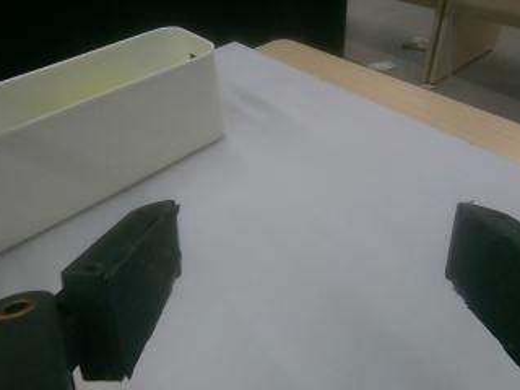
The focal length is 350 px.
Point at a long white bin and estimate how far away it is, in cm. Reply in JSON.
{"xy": [62, 134], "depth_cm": 26.7}
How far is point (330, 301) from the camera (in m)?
0.242
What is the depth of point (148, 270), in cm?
7.7
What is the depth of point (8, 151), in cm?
25.0
